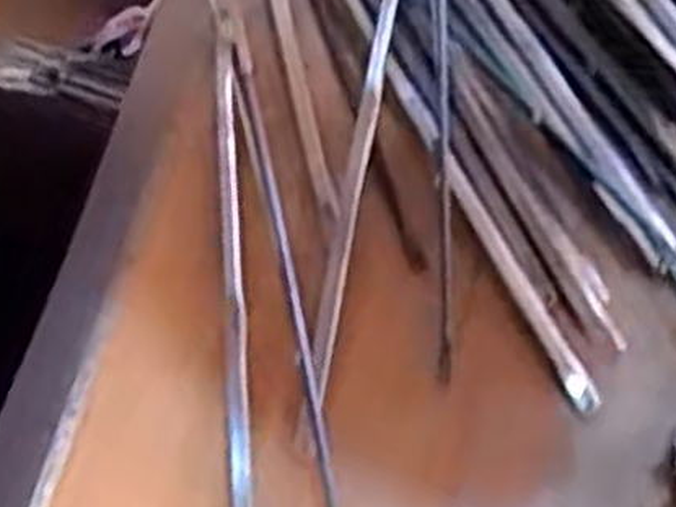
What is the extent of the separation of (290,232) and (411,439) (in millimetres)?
61

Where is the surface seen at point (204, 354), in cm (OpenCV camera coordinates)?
(-3.1, 2.4, 29.1)

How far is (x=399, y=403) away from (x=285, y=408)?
27mm

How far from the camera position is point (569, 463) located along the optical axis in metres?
0.277

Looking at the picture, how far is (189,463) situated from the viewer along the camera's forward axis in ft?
0.906

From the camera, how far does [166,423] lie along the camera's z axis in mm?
282

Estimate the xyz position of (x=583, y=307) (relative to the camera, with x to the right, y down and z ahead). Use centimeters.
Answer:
(5.8, 1.3, 29.5)

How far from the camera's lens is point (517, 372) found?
289 millimetres

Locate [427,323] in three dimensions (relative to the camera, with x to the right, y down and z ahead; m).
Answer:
(0.021, 0.017, 0.296)

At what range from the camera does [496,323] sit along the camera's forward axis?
0.294 m

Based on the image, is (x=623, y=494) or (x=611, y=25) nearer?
(x=623, y=494)

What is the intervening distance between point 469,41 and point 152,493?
14.6 cm

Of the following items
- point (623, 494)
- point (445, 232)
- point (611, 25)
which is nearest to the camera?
point (623, 494)

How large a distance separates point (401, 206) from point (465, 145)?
0.023 m

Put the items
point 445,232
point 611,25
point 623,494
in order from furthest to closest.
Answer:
point 611,25 → point 445,232 → point 623,494

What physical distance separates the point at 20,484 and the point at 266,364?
0.199 ft

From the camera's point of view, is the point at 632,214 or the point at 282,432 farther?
the point at 632,214

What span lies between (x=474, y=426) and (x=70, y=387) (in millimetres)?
93

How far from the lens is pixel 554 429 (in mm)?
282

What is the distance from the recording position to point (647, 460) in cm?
27.5

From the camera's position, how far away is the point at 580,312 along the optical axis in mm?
294

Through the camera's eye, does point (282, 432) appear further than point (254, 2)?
No

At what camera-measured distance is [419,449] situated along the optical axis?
0.920 ft
